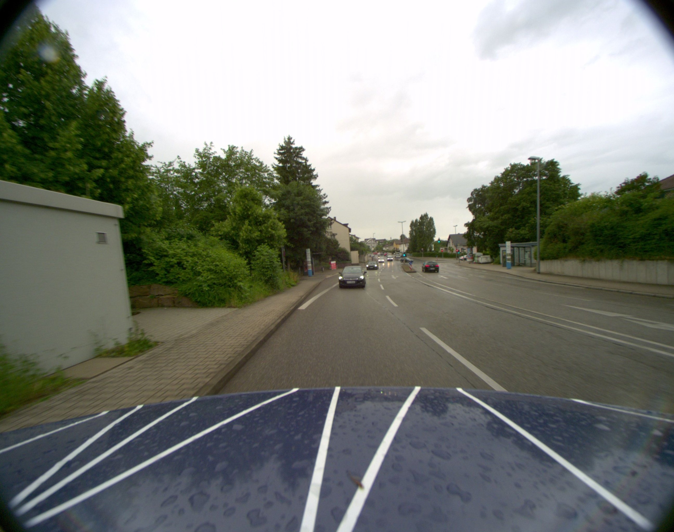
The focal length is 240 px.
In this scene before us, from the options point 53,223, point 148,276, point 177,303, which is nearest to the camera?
point 53,223

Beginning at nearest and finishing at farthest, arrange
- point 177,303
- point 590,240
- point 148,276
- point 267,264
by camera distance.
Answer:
1. point 177,303
2. point 148,276
3. point 267,264
4. point 590,240

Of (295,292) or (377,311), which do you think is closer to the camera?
(377,311)

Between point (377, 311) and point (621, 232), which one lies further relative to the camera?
point (621, 232)

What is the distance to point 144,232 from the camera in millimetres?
8518

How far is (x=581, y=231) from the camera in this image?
16552 mm

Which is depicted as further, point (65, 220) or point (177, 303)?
point (177, 303)

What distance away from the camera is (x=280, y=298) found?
11.5 m

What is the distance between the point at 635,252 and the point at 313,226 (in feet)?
77.8

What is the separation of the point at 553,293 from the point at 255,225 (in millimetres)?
17253

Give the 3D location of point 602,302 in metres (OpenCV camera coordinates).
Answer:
(10.13, 1.30, 9.06)

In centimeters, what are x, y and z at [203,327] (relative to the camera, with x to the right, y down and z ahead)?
(-367, 160, 645)

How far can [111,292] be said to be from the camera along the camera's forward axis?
4.48 meters

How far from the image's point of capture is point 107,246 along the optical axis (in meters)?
4.47

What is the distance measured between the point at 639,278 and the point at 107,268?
71.2 feet

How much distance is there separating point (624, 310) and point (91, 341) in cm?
1390

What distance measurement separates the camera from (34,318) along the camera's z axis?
132 inches

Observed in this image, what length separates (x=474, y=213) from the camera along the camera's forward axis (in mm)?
52249

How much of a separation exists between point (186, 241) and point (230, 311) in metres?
4.96

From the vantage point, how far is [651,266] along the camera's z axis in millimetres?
11907

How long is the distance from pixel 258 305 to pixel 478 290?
39.2 ft

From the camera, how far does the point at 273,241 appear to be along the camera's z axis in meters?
15.3

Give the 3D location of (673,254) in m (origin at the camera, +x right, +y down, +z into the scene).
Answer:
(15.64, -0.67, 11.06)
